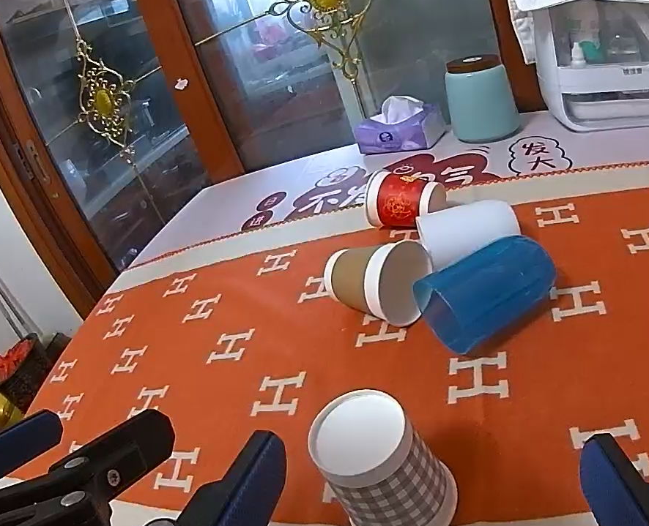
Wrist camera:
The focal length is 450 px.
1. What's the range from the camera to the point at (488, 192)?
21.5 inches
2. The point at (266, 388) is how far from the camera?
15.7 inches
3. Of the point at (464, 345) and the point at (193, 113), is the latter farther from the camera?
yes
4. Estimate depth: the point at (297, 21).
32.4 inches
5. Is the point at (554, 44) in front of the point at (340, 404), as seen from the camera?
no
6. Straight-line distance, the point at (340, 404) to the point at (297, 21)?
32.3 inches
